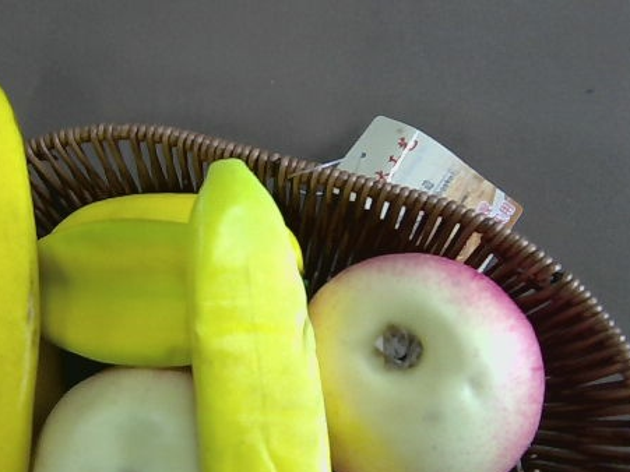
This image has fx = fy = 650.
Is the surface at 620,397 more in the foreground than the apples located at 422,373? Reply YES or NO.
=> NO
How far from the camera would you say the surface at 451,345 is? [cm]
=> ~18.5 centimeters
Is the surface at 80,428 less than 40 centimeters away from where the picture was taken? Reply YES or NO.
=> YES
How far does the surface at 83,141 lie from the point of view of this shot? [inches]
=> ~9.8 inches
